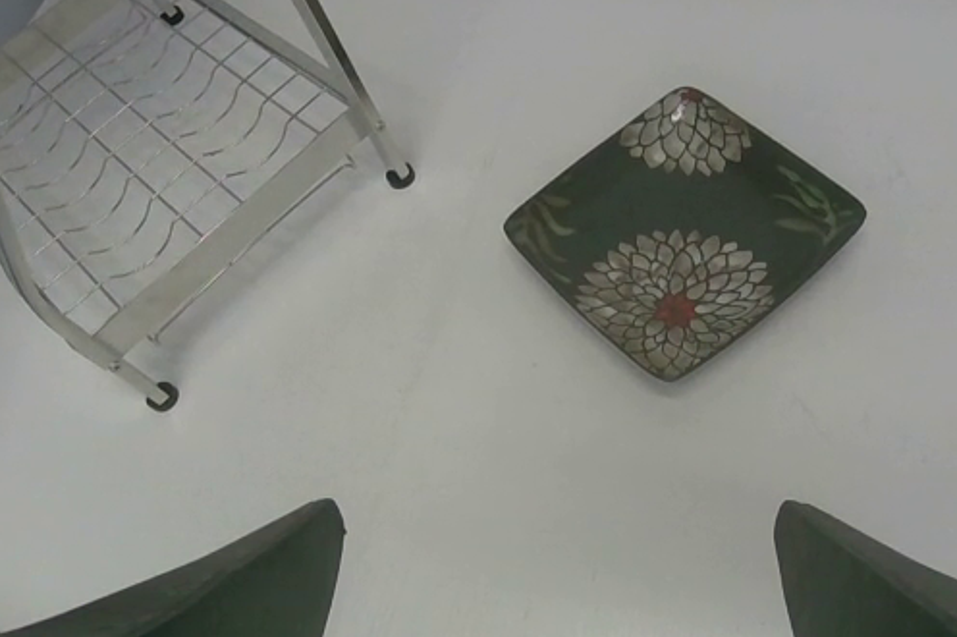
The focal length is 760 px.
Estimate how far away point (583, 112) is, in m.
0.624
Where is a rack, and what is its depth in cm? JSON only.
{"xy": [145, 130], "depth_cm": 65.7}
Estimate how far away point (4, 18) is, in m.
0.849
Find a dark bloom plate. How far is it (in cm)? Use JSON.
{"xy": [691, 222], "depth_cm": 55.0}
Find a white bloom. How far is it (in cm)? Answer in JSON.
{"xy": [674, 296], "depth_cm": 52.5}
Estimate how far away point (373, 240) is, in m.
0.607
